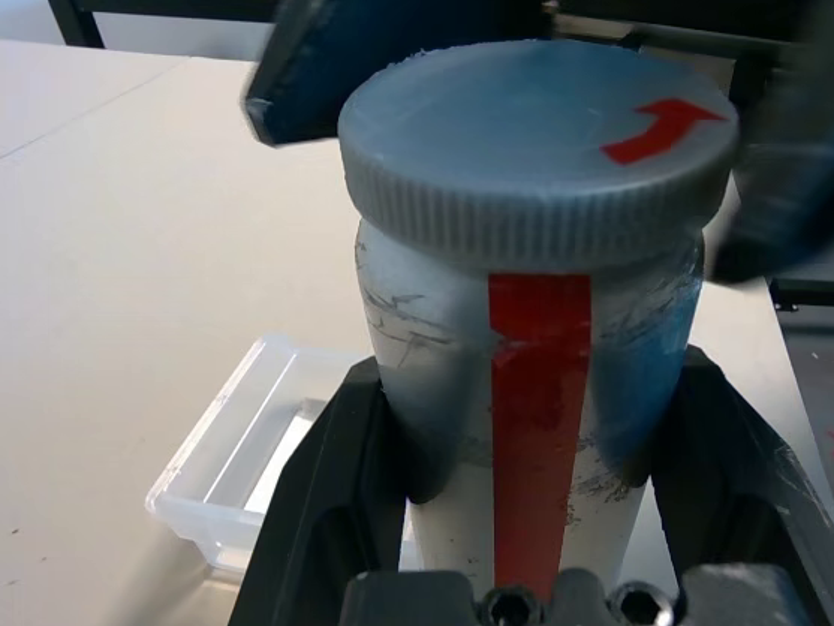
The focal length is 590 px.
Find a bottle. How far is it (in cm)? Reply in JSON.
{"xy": [524, 412], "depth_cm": 8.1}
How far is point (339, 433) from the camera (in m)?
0.09
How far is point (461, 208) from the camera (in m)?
0.06
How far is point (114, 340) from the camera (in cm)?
31.2
